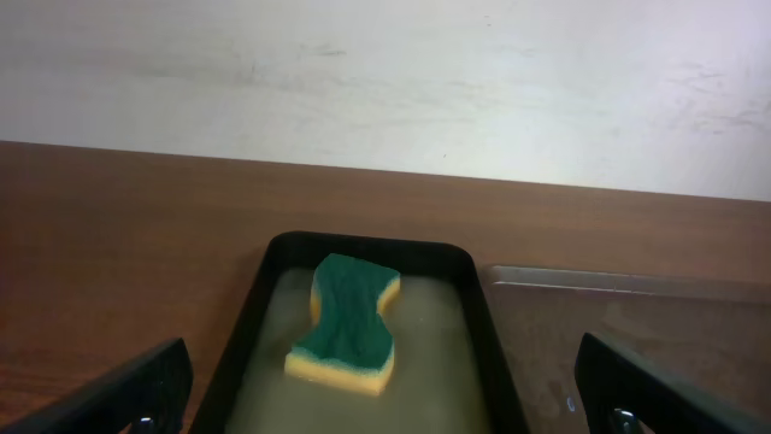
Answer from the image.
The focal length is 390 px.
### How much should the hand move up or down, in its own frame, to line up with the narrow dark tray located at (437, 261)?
down: 13.1cm

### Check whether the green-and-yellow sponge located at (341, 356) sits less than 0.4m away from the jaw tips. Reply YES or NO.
YES

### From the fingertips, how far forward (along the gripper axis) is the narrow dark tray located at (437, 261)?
24.9cm

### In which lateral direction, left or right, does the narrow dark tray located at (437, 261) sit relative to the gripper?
right

